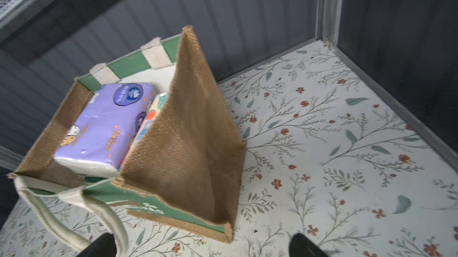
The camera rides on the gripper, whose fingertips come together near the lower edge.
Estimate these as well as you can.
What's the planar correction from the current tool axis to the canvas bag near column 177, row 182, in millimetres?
The gripper should go 29 millimeters to the left and 30 millimeters down.
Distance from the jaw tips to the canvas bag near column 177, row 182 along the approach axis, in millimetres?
86 millimeters ahead.
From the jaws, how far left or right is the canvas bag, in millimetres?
Approximately 29 millimeters to the left.
